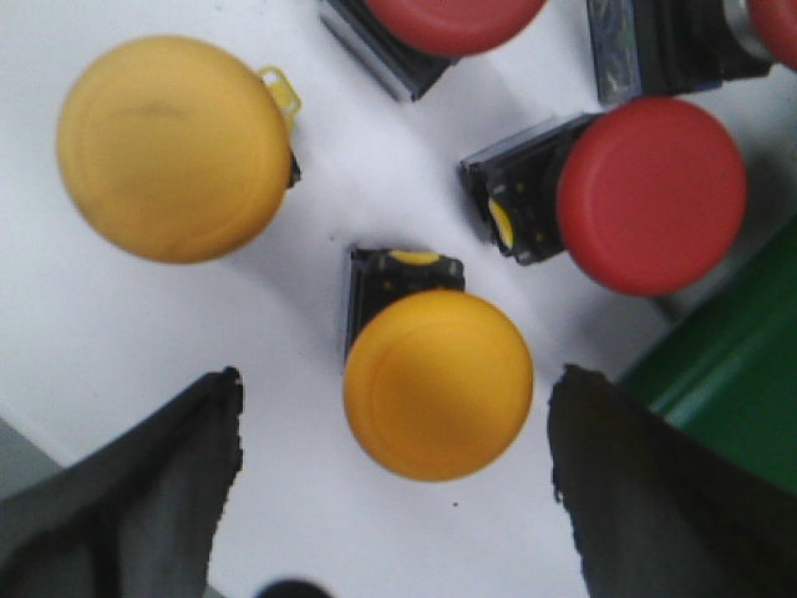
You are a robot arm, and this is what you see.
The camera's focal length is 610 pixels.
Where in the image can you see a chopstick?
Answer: Not in frame.
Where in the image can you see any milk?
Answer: Not visible.
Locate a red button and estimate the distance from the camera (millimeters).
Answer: (650, 192), 118 mm
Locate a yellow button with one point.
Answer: (436, 385)
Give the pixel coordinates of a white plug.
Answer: No white plug in this image.
